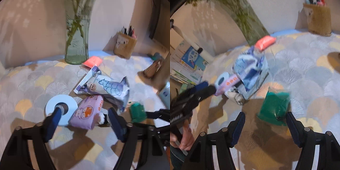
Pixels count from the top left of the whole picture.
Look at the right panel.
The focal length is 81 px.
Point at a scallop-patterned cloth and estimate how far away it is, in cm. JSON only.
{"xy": [316, 78], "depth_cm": 12.6}
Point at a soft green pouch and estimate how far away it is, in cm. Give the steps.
Pixel: (274, 107)
Edges: (262, 104), (288, 109)
Size in pixels = sqrt((288 - 262)^2 + (109 - 104)^2) = 26 px
Physical size ≈ 3.8 cm
Distance from the camera = focal length * physical size / size in pixels = 81 * 3.8 / 26 = 11.8 cm
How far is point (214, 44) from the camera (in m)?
0.33
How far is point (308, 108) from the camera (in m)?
0.11
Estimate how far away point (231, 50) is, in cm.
34.6
